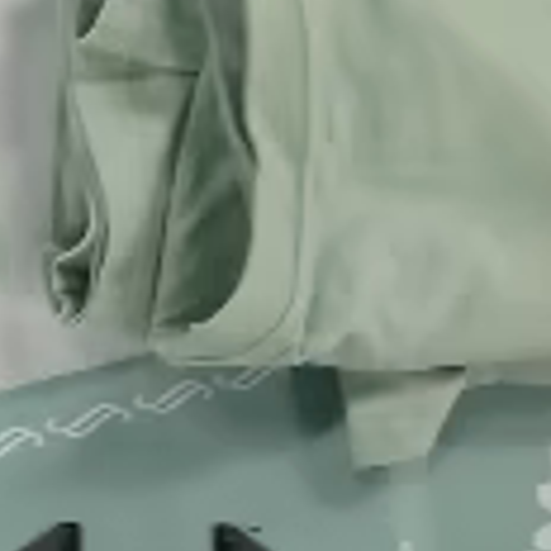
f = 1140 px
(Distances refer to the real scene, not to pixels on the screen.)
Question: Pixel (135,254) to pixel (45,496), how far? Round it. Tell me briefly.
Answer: 4 inches or so.

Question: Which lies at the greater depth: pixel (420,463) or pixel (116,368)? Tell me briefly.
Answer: pixel (420,463)

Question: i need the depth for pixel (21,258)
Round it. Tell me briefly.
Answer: About 15 inches from the camera.

